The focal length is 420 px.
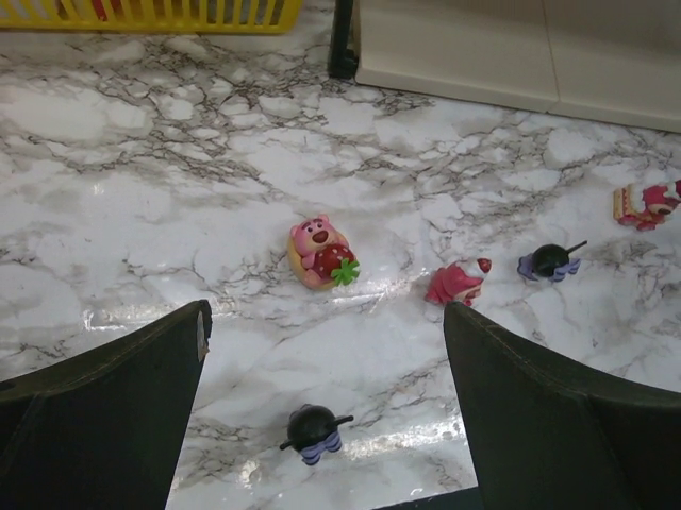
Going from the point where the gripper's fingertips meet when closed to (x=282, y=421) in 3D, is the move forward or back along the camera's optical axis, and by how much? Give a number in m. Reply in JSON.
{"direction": "forward", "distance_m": 0.189}

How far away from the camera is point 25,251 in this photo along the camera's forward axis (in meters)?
0.320

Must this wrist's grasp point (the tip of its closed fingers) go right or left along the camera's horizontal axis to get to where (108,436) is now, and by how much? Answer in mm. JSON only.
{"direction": "left", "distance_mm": 43}

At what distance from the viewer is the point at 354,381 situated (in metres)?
0.359

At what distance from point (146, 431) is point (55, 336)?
26.8 cm

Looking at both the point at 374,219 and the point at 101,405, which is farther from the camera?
the point at 374,219

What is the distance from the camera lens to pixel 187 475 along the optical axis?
313 millimetres

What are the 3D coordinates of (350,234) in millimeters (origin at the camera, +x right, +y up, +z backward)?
(7, 24, -389)

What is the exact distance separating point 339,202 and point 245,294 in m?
0.123

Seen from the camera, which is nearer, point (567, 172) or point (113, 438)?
point (113, 438)

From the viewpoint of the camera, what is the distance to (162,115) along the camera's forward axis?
14.58 inches

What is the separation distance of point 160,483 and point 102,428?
0.036 metres

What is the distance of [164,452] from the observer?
0.114 metres

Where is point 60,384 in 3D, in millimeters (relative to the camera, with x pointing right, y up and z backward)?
(-54, -24, -78)

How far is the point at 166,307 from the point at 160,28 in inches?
9.94

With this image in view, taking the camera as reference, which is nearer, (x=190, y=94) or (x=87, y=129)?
(x=87, y=129)

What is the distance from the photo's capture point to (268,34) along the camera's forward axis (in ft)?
1.362

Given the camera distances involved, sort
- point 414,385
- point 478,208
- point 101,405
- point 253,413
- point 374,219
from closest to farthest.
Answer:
point 101,405
point 253,413
point 414,385
point 374,219
point 478,208

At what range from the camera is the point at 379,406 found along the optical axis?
36.0 centimetres

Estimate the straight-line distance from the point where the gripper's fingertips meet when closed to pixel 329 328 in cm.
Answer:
21.9

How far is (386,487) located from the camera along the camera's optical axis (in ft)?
1.137

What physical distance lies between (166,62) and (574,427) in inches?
16.93

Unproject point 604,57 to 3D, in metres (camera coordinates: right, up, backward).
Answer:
(0.312, 0.242, -0.491)

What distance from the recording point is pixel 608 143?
1.631 ft

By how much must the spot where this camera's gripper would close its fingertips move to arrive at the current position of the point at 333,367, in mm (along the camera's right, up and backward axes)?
(-2, -73, -209)

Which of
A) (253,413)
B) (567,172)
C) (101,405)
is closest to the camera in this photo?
(101,405)

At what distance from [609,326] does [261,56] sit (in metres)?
0.454
